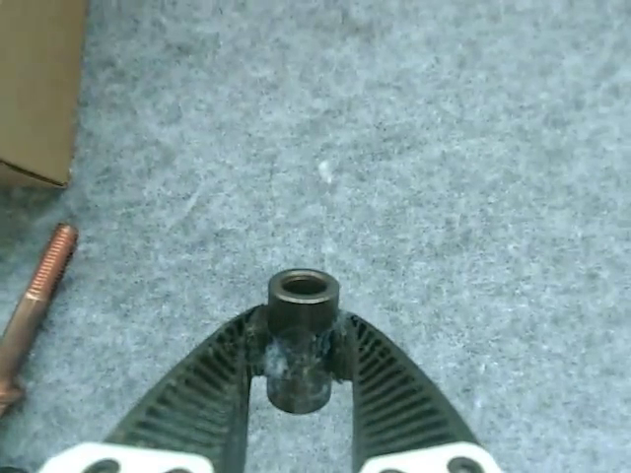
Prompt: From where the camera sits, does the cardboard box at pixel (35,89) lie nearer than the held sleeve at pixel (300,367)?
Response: No

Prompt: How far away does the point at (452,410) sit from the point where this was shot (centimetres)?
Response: 8.8

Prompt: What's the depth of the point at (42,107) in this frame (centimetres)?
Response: 16.5

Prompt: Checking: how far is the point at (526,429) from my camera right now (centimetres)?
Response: 16.6

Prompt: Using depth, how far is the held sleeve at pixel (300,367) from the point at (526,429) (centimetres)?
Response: 10.5

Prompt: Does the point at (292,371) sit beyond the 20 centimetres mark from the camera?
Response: No

